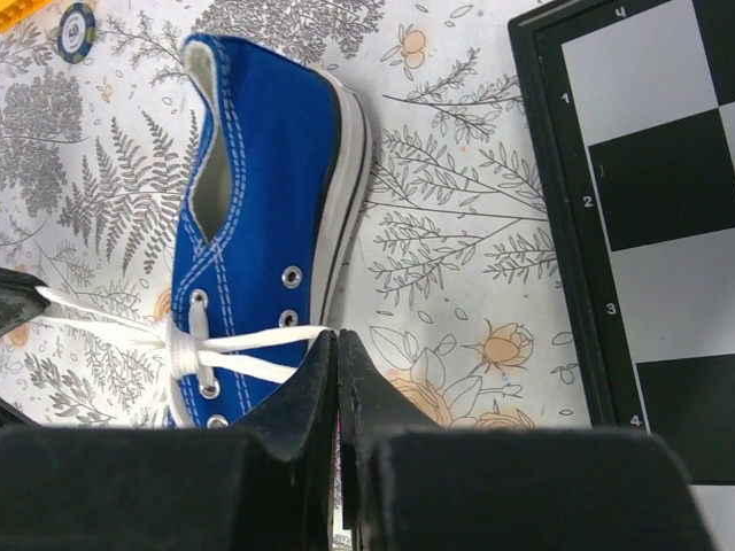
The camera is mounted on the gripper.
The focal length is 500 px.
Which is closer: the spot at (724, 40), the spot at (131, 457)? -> spot at (131, 457)
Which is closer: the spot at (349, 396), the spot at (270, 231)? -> spot at (349, 396)
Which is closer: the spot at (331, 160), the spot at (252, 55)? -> spot at (252, 55)
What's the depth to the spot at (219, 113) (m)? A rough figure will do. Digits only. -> 0.17
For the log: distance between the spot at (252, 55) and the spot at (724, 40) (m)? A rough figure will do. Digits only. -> 0.14
